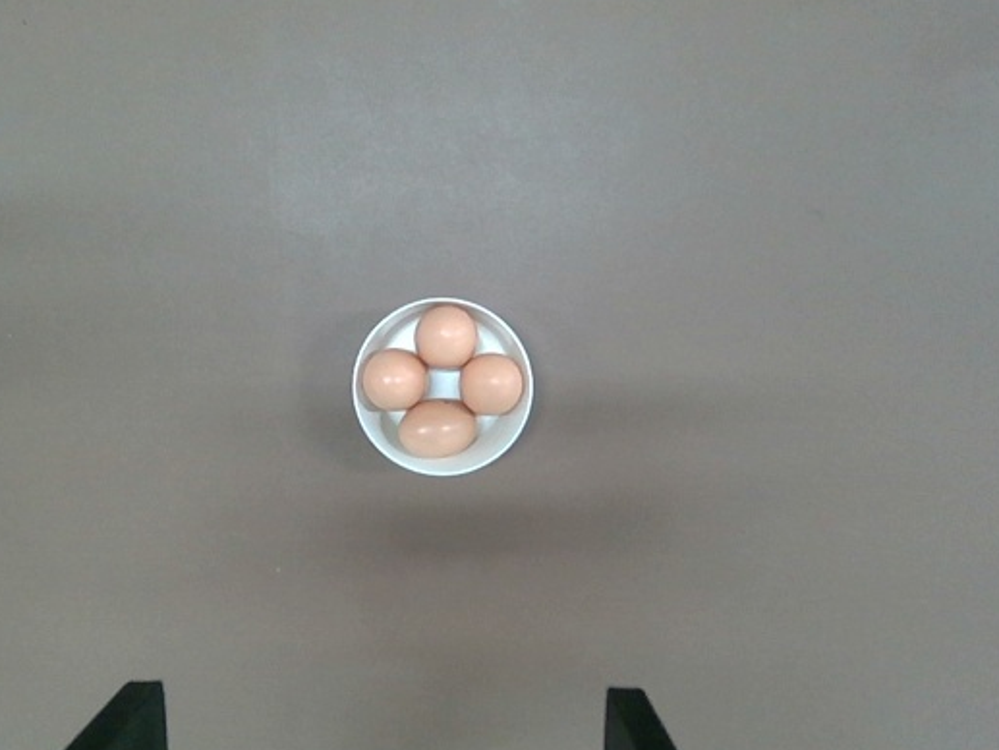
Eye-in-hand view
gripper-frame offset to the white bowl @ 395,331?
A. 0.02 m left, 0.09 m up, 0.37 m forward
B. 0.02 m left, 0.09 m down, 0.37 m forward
A

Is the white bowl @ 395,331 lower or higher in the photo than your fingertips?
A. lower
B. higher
B

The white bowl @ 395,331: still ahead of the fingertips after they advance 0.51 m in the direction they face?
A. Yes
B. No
B

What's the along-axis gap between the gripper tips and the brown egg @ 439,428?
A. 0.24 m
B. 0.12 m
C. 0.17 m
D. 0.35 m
D

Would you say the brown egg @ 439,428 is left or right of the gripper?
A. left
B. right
B

